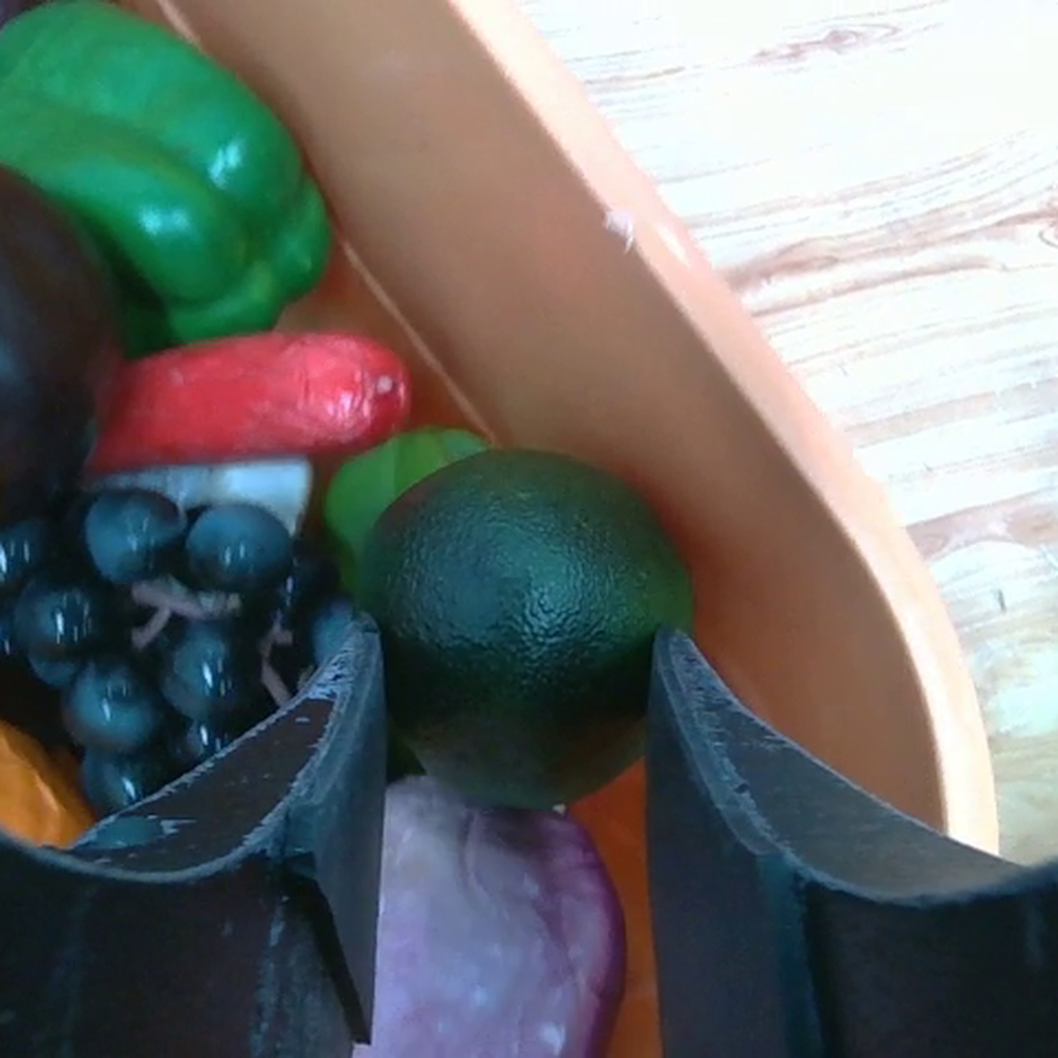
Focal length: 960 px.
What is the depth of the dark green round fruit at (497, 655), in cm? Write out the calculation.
Actual span ≈ 5.4 cm
Opposite edges: (450, 783), (571, 459)
Span in pixels = √((571 − 450)² + (783 − 459)²) = 346 px
Distance = focal length × actual span ÷ span in pixels = 960 × 5.4 ÷ 346 = 15.0 cm
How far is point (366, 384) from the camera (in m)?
0.181
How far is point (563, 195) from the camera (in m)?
0.132
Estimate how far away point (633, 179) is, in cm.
12.8
